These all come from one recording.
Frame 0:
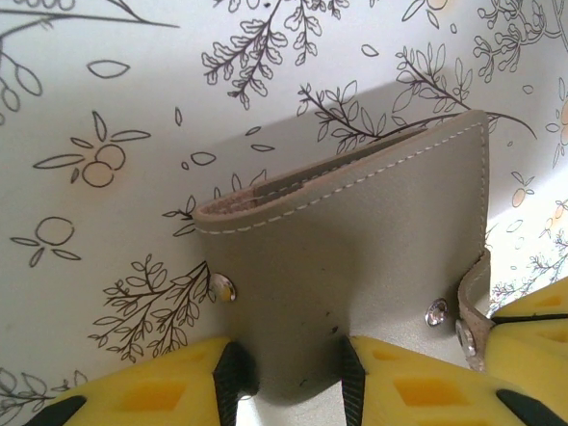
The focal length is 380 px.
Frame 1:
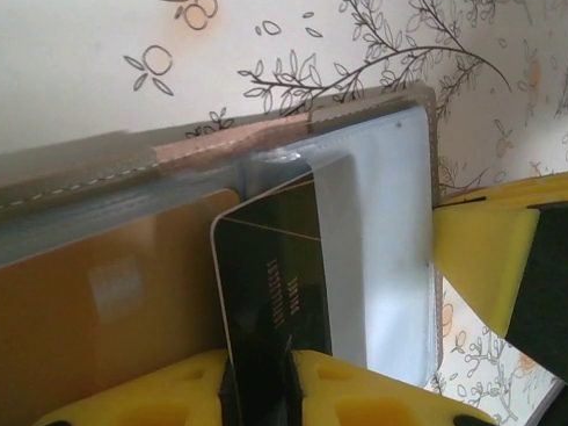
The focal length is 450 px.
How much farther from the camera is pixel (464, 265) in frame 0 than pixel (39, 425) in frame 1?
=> 4.5 cm.
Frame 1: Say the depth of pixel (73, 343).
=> 7.3 cm.
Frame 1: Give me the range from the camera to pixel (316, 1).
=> 11.2 cm.
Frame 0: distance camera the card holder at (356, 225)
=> 8.1 cm.
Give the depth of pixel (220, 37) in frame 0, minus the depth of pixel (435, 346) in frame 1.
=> -9.3 cm.
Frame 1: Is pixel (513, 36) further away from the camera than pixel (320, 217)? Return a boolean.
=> True
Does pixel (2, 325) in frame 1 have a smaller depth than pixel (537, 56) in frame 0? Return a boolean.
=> True
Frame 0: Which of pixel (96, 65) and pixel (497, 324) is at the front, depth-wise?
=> Pixel (96, 65).
